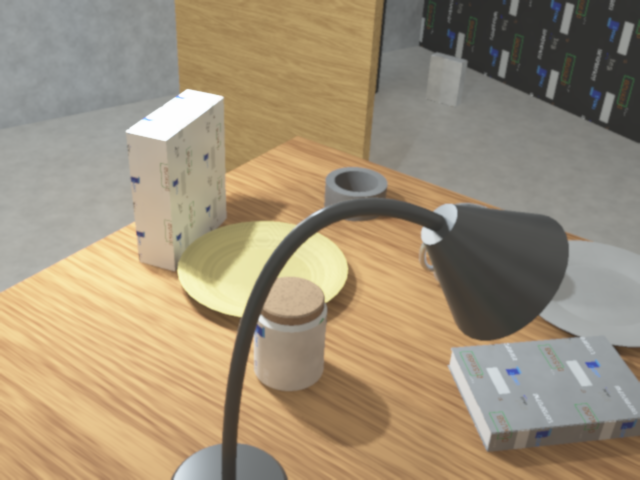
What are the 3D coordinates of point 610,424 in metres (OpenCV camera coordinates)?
(0.335, 0.213, 0.876)

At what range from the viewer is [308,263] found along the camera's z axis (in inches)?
45.54

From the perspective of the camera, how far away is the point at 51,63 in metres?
3.315

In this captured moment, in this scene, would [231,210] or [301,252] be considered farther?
[231,210]

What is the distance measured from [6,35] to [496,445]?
9.654 feet

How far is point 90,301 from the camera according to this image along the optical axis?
1062 millimetres

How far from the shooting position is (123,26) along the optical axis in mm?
3425

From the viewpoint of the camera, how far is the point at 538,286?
62.3 centimetres

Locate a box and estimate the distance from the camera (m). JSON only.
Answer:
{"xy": [177, 176], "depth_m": 1.069}

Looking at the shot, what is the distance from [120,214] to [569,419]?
217.5cm

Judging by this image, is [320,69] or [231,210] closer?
[231,210]

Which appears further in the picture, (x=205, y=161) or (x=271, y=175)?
(x=271, y=175)

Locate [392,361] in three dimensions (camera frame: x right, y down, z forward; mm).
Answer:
(94, 158, 987)

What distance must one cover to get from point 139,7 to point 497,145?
172.8 centimetres

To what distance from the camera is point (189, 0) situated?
2.781m

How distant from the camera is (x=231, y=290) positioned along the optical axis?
1092 mm

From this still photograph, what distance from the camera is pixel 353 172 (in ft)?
4.357

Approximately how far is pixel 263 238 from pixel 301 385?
0.336 meters
